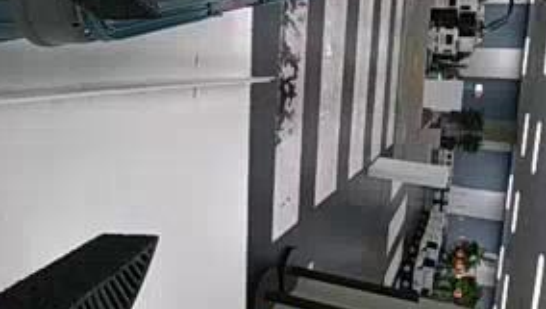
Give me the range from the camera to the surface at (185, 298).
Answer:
57.8 centimetres
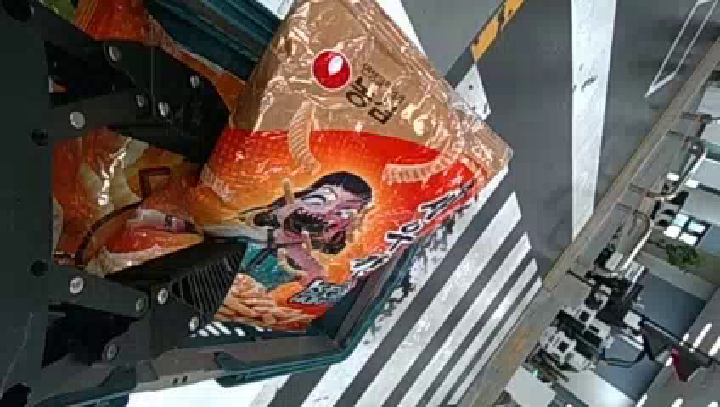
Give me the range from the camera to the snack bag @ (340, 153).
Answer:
19.8 centimetres
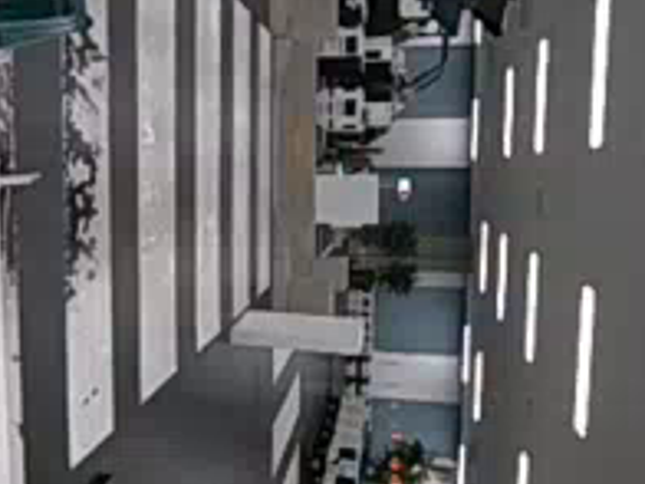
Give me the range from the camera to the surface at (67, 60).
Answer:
235.3 centimetres
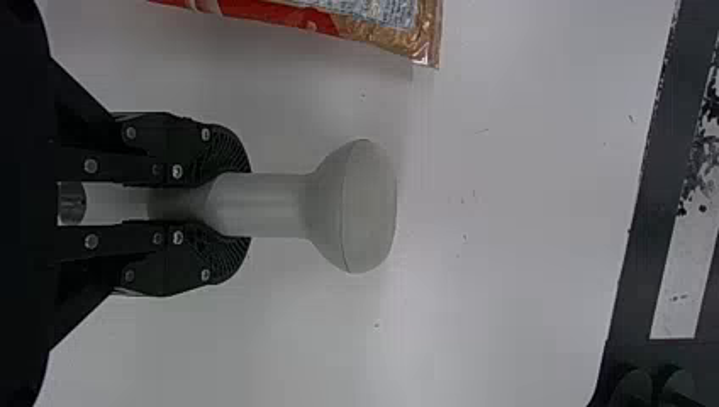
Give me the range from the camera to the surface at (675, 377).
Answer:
189.4 centimetres
